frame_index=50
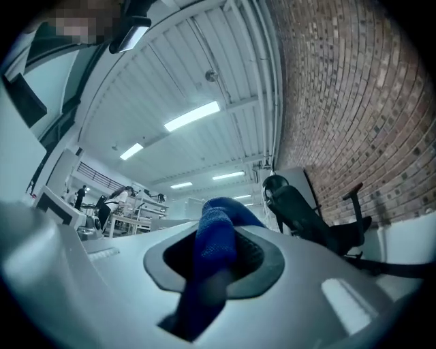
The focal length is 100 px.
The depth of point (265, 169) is 3.5 meters.
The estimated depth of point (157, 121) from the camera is 2.1 meters.
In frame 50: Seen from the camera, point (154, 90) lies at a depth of 1.5 meters.
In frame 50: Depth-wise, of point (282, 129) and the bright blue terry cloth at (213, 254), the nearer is the bright blue terry cloth at (213, 254).
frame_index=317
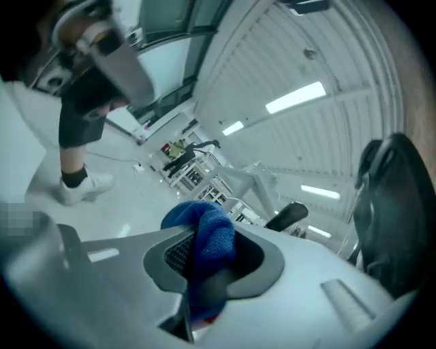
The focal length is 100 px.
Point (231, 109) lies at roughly 3.0 meters from the camera.
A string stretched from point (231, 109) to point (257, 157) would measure 2.1 meters.
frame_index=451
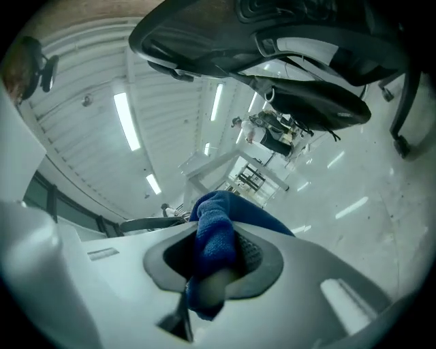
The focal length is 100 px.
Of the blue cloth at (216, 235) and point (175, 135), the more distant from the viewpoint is point (175, 135).
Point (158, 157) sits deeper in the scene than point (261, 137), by 0.9 meters.
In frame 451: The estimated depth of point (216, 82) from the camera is 2.5 meters.
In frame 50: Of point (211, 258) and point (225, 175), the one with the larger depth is point (225, 175).
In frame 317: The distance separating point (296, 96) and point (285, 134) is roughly 1.2 meters.
